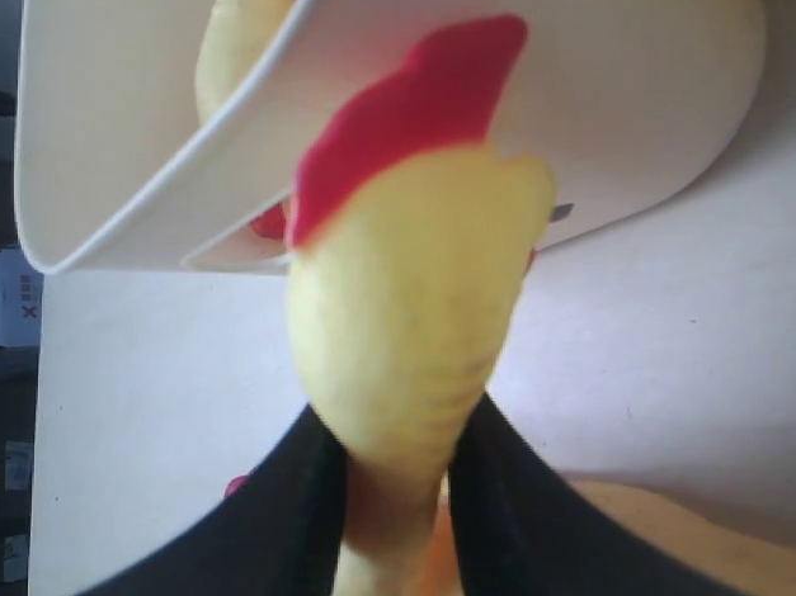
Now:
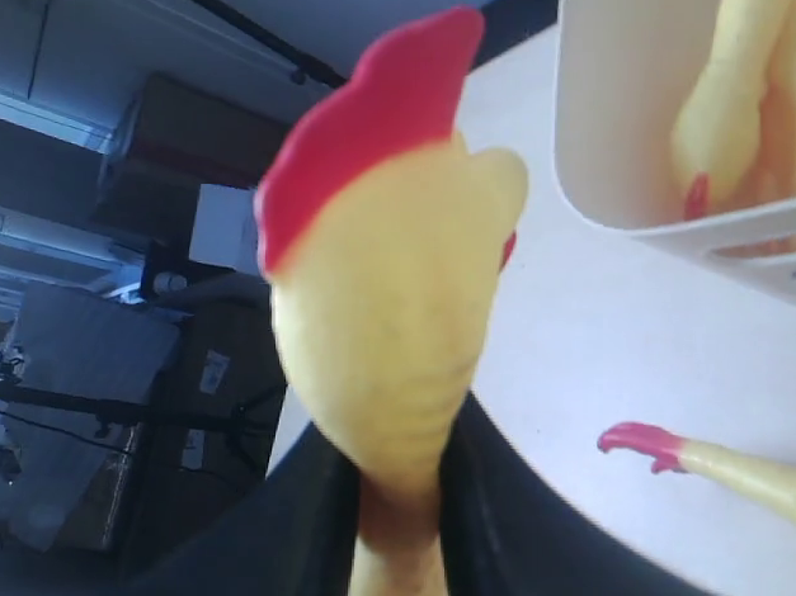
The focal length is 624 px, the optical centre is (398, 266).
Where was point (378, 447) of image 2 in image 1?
moved
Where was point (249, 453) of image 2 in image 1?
hidden
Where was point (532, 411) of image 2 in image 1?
[237, 458]
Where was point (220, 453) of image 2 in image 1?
hidden
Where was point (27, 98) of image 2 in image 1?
out of view
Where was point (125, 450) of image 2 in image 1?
out of view
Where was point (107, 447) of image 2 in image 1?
out of view
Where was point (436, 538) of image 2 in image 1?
moved
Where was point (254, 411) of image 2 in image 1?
hidden
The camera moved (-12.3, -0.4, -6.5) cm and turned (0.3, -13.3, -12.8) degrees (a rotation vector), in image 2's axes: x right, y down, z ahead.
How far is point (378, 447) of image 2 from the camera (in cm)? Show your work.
Same point in image 1: it moved, so can't triangulate
Estimated depth ~ 8.7 cm
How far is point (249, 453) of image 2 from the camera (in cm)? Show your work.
Same point in image 1: hidden, so can't triangulate
Estimated depth ~ 160.9 cm
